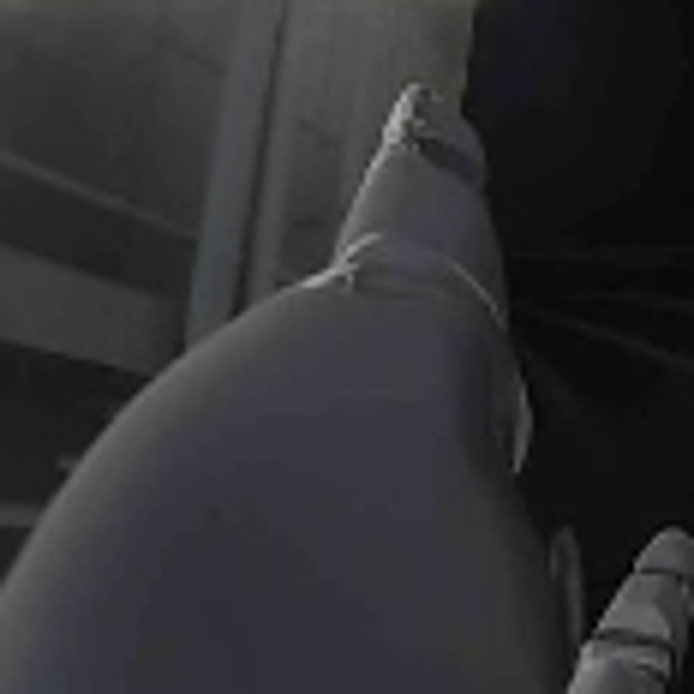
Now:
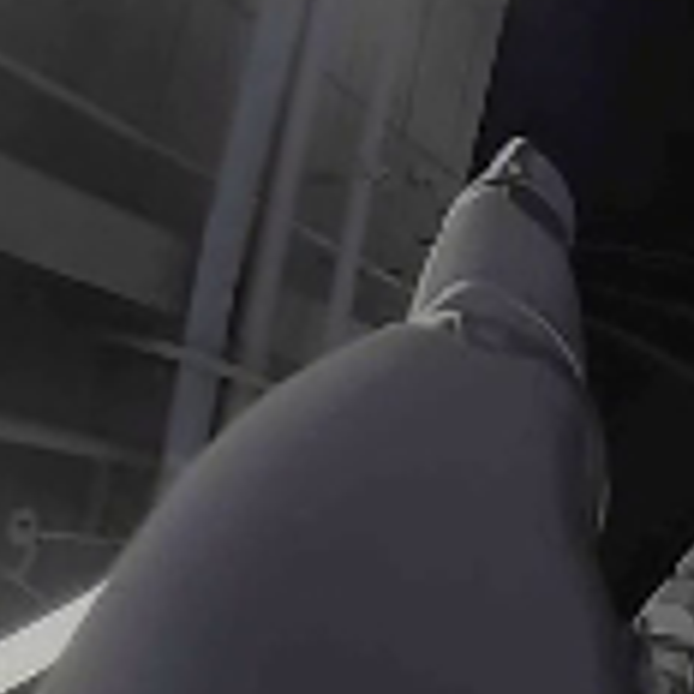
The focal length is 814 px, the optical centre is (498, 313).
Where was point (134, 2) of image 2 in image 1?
[101, 71]
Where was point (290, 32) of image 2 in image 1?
[260, 82]
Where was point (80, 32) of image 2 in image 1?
[50, 108]
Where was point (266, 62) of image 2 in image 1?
[238, 115]
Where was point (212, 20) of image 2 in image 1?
[180, 80]
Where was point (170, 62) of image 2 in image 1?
[142, 127]
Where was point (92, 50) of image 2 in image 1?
[63, 124]
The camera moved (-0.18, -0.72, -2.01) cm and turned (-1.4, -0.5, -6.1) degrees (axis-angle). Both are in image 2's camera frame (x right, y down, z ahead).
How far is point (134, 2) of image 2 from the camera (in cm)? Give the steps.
Match in image 1: (101, 71)
Lens distortion: too large to triangulate
Estimated depth: about 226.2 cm
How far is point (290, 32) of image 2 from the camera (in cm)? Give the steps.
Match in image 1: (260, 82)
Lens distortion: too large to triangulate
Estimated depth: about 241.9 cm
